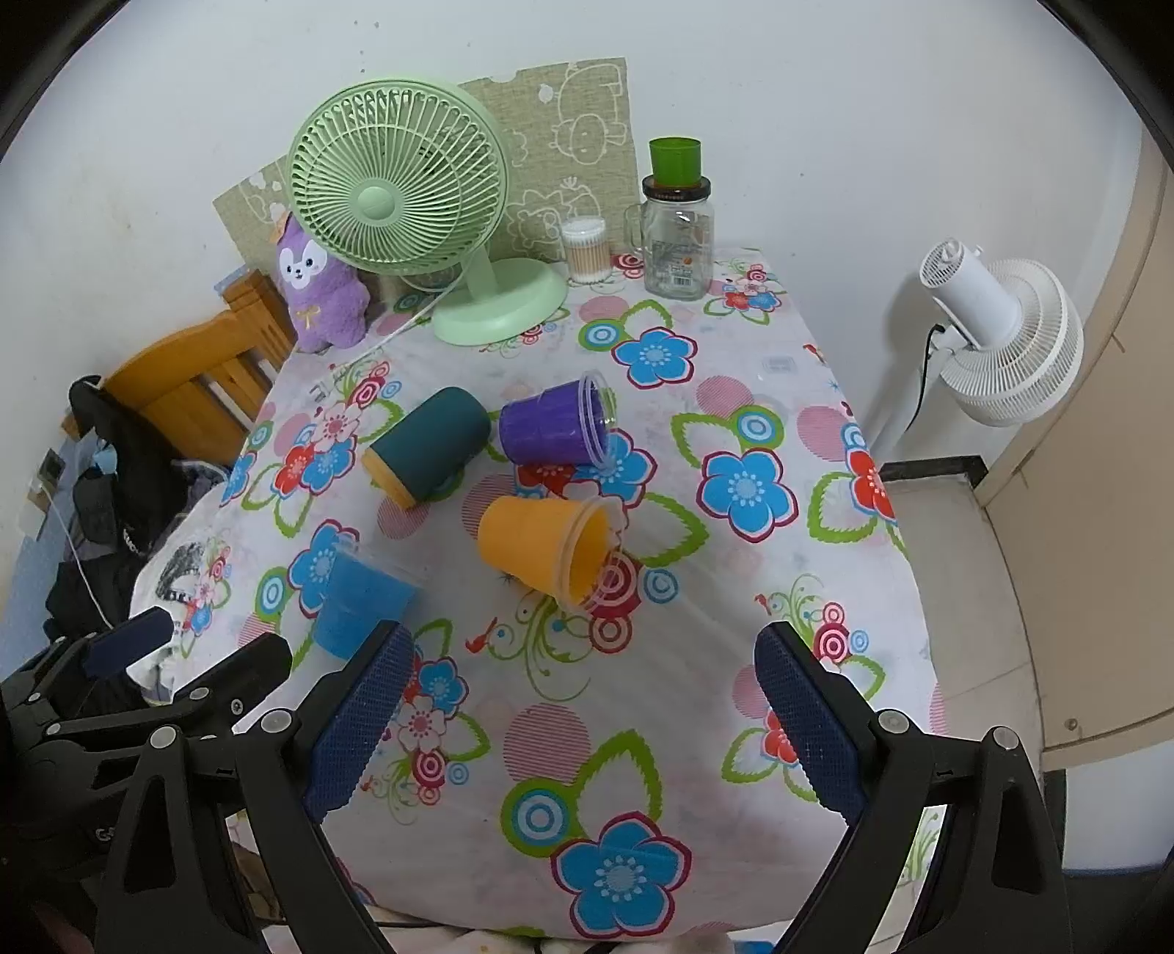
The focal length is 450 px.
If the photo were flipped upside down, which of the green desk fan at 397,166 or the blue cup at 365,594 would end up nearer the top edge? the blue cup
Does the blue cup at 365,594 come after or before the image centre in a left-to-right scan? before
